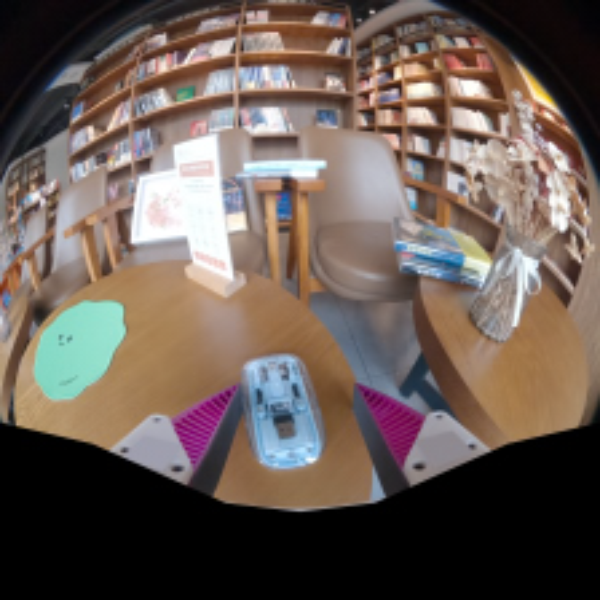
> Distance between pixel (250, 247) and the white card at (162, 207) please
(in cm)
About 43.0 centimeters
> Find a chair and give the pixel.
(354, 255)
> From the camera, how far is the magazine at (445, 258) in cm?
About 36.2 centimeters
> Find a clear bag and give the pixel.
This image doesn't seem to have a clear bag in it.
